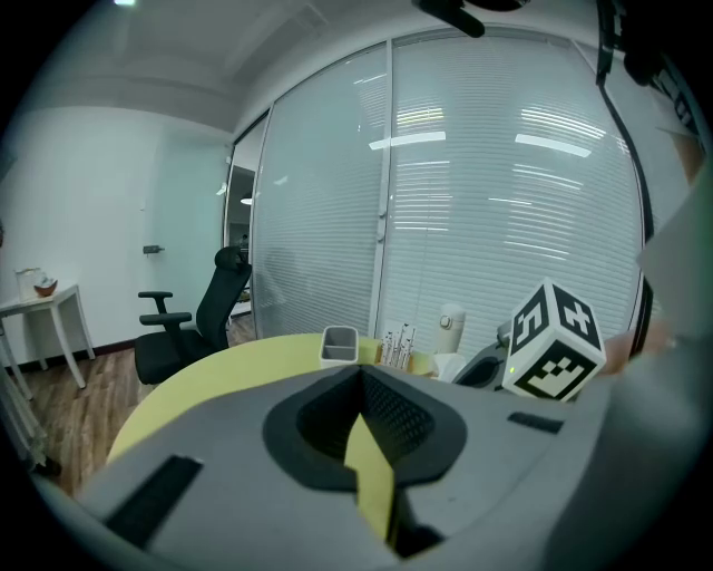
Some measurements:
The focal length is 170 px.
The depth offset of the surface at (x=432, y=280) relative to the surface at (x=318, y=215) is -22.0cm.
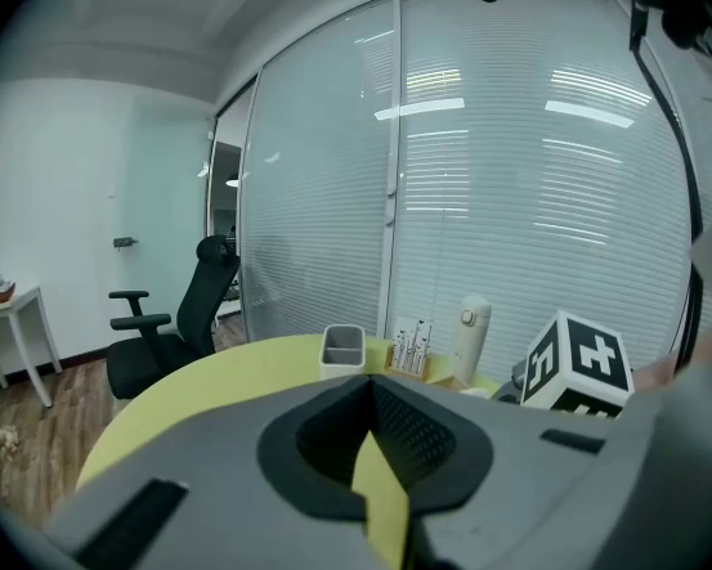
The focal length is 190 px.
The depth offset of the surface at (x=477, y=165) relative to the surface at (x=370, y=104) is -12.2cm.
